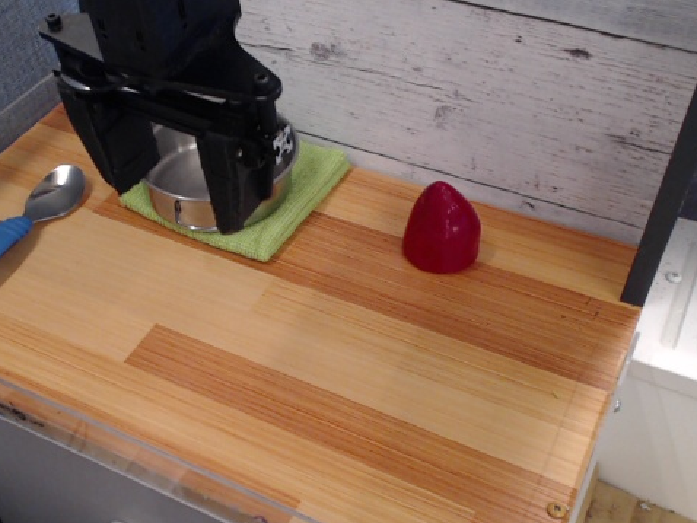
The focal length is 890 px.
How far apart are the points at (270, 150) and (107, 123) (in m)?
0.074
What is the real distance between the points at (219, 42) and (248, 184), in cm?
5.3
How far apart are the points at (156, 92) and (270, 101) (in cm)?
5.6
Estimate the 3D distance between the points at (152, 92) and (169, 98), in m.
0.008
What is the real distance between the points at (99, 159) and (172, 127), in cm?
4.2
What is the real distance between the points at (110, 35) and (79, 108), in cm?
4.3
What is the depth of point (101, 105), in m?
0.323
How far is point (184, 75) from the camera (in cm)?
29.0
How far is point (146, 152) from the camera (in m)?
0.359
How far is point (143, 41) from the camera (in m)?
0.281
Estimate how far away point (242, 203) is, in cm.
31.4
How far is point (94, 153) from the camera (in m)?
0.342
